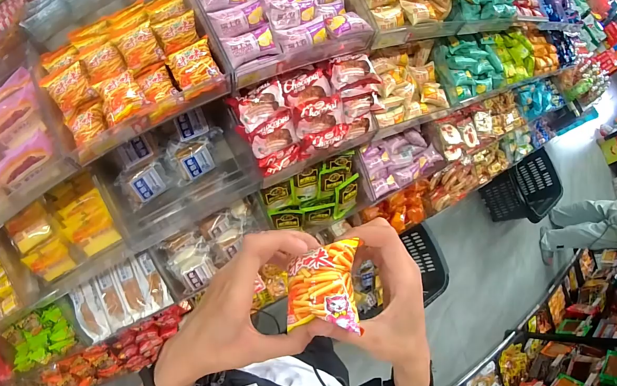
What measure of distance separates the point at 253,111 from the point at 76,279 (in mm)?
576

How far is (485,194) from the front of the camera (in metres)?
2.049

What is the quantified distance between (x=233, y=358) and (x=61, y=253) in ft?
1.880

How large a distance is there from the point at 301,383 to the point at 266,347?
0.313 meters

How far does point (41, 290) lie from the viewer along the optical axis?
0.577 m

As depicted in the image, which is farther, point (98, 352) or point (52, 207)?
point (98, 352)

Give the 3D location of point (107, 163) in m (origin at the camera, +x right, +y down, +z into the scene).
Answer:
(-0.447, -0.084, 0.632)

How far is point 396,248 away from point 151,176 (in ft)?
1.881

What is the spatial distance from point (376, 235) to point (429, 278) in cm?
133.2

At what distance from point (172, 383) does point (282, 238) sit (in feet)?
0.608

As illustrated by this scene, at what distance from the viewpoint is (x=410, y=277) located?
26.3 cm

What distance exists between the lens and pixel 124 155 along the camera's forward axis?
0.598 metres

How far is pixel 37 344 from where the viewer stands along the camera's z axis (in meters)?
0.581

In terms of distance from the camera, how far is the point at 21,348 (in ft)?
1.879

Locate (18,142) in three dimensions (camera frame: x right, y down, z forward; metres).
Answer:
(-0.486, -0.118, 0.388)

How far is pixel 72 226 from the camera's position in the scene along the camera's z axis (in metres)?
0.575

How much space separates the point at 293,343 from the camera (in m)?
0.247

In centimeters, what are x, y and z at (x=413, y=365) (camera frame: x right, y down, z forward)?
(11.4, 16.8, 28.5)

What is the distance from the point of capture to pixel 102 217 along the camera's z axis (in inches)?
23.88
